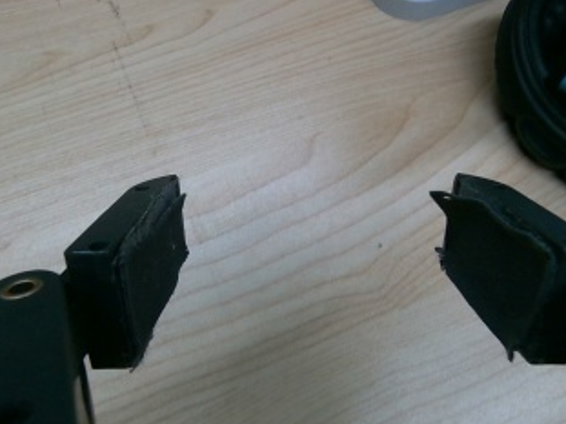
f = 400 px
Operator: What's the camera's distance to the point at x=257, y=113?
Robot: approx. 188 mm
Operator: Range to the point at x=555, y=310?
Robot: approx. 72 mm
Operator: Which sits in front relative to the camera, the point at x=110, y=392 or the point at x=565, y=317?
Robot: the point at x=565, y=317
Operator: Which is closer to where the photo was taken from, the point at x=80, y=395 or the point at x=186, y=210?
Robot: the point at x=80, y=395
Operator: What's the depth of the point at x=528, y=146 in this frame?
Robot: approx. 178 mm
